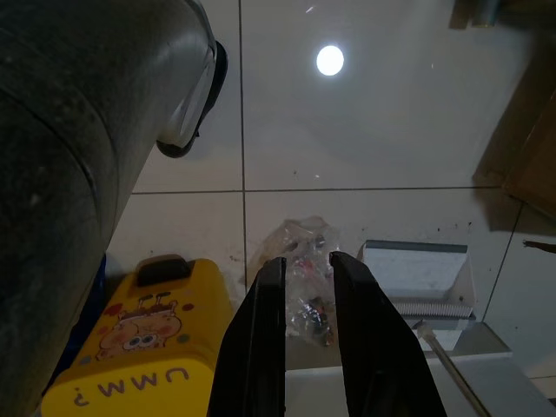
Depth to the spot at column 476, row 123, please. 61.2 cm
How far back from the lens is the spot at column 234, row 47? 53.8 cm
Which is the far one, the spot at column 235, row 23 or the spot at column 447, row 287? the spot at column 447, row 287
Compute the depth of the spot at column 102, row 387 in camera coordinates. 39.7 cm
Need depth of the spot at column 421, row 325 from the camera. 62.0 cm
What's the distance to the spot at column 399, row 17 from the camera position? 53.6 cm
